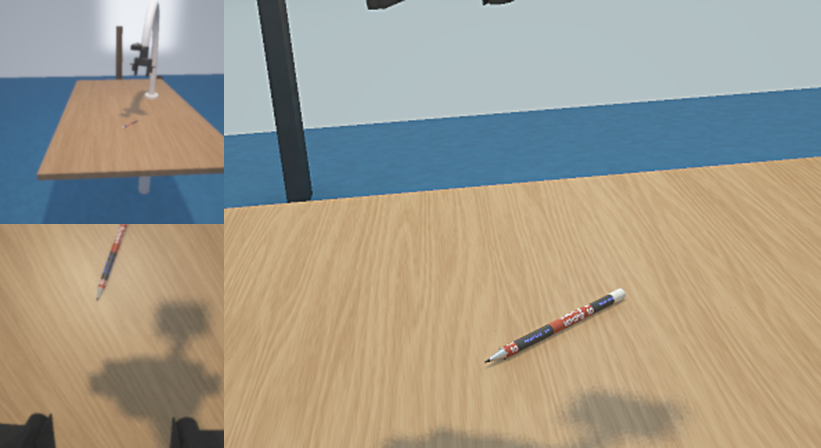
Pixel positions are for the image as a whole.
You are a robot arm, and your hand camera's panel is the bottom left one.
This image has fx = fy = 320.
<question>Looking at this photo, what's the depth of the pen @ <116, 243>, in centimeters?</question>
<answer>That's 33.1 cm.</answer>
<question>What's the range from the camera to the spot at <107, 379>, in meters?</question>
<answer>Roughly 0.359 m from the viewpoint.</answer>
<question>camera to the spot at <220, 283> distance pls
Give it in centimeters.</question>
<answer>33.8 cm, roughly.</answer>
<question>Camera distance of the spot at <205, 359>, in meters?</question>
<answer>Close to 0.351 m.</answer>
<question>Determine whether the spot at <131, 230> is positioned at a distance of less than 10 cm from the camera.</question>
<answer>No.</answer>
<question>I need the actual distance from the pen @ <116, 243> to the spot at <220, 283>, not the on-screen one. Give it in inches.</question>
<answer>They're about 4.8 in apart.</answer>
